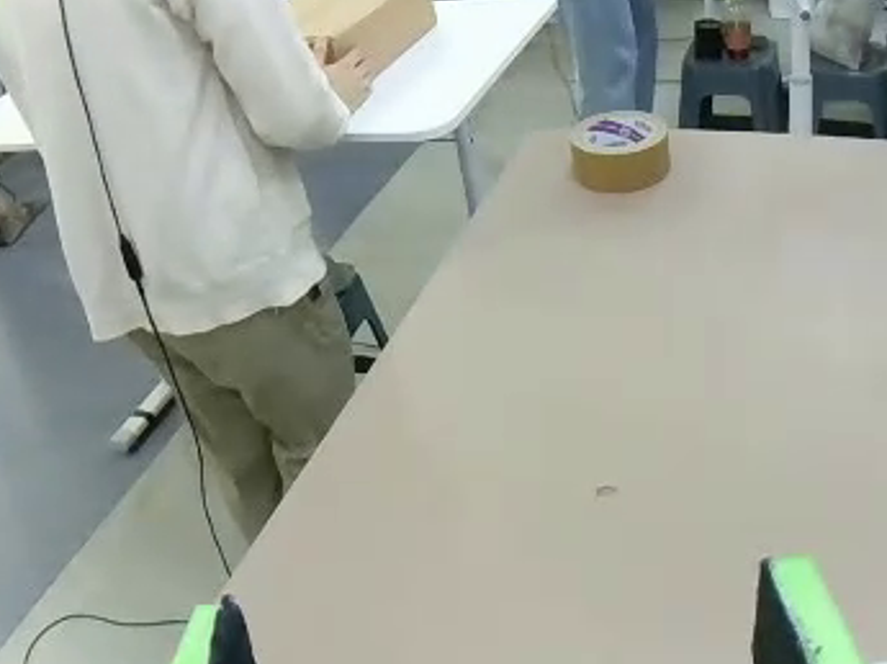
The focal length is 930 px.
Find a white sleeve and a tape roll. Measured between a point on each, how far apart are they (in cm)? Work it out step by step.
White sleeve: at (271, 70), depth ~ 95.3 cm
Tape roll: at (618, 150), depth ~ 96.7 cm
Gap in the image plane ~ 37.8 cm
Depth gap = 96.7 - 95.3 = 1.4 cm
Straight-line distance = sqrt(gap in the image plane**2 + depth gap**2) = sqrt(37.8**2 + 1.4**2) = 37.8 cm
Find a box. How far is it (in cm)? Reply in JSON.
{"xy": [379, 14], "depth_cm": 142.1}
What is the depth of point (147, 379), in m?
2.378
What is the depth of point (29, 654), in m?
1.694
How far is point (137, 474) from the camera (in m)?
2.085
